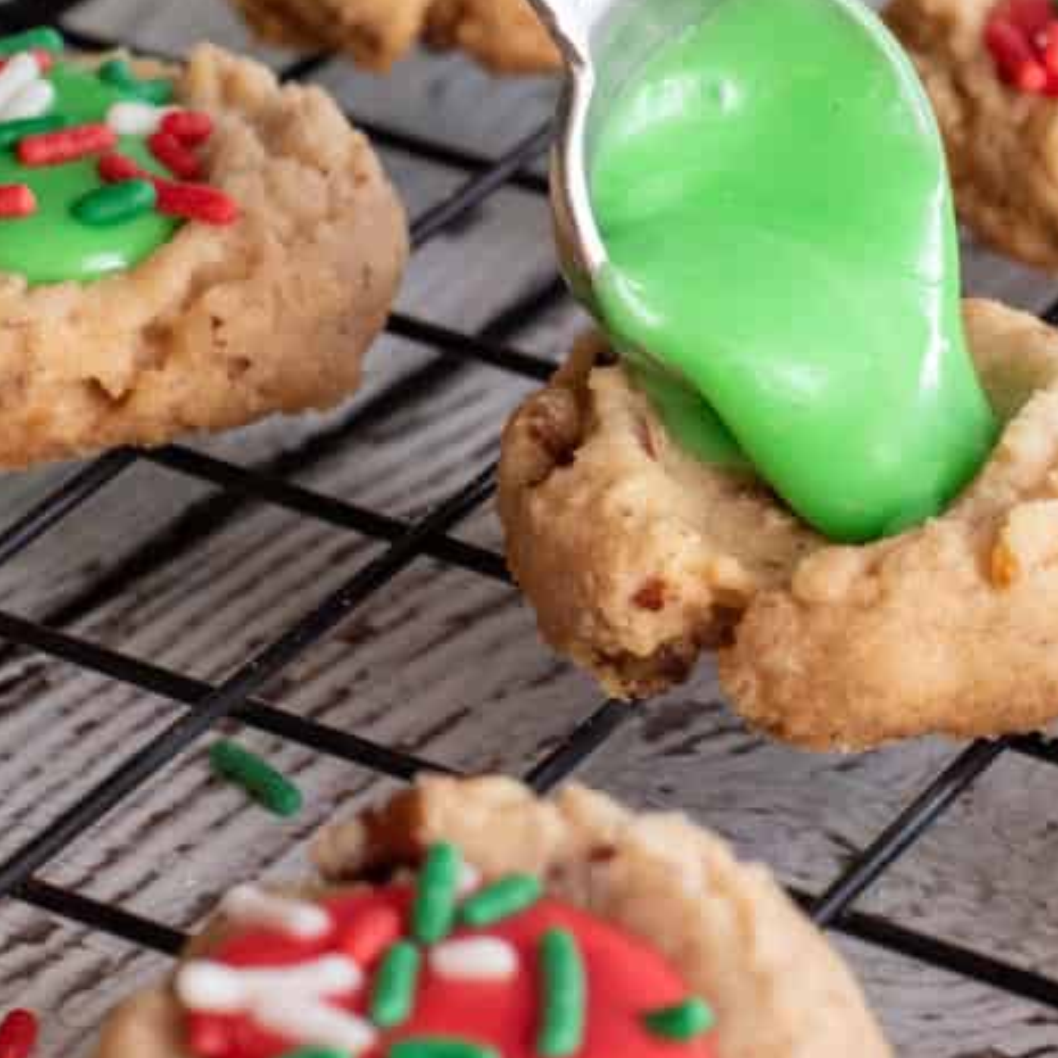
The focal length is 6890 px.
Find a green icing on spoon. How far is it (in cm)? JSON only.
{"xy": [790, 260], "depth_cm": 39.7}
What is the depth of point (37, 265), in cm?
41.2
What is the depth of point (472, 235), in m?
0.449
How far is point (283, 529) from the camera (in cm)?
41.8
